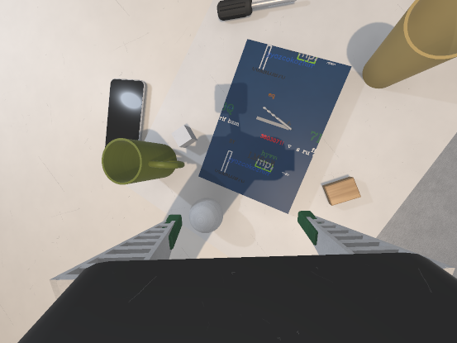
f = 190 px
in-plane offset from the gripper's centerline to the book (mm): 42 right; 44 up
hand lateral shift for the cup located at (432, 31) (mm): 230 right
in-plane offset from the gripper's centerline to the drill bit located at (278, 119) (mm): 72 right; 70 up
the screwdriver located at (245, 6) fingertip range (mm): 331
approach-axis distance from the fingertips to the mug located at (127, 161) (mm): 185
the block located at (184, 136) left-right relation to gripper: left
